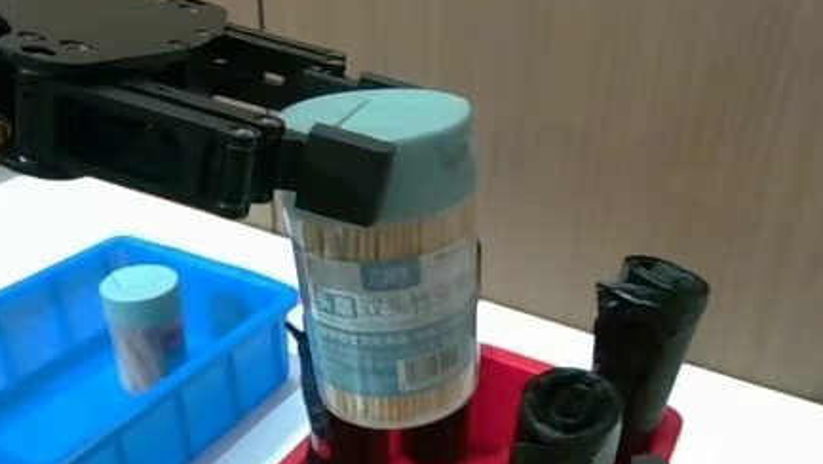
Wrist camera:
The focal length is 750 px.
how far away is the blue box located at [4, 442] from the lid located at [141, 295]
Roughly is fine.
13 centimetres
